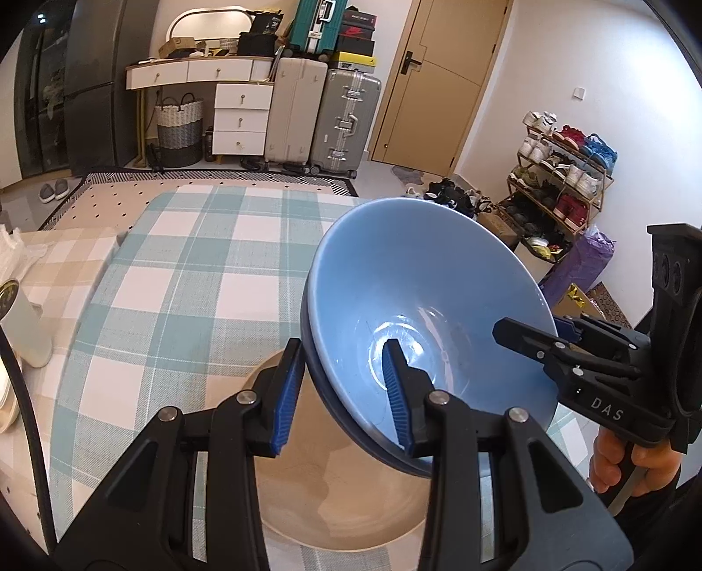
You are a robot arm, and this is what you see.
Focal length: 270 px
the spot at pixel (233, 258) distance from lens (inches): 17.8
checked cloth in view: Yes
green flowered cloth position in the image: Not in this picture
